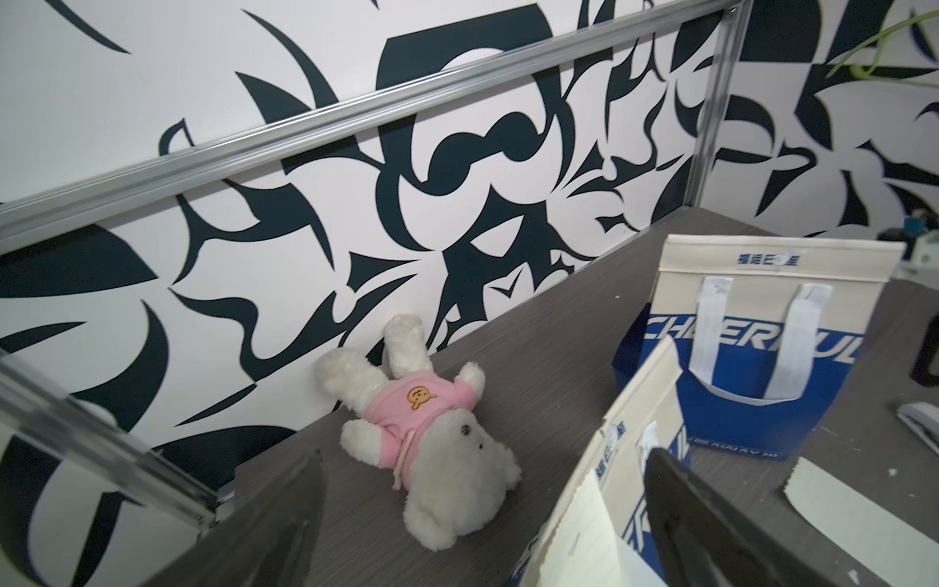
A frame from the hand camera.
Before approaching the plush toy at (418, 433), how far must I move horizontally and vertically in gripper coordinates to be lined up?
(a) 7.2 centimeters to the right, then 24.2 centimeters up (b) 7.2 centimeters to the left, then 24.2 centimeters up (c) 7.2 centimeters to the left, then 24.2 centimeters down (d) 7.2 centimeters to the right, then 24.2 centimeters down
(c)
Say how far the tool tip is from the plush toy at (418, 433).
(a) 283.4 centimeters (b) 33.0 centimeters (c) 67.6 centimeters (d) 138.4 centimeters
(b)
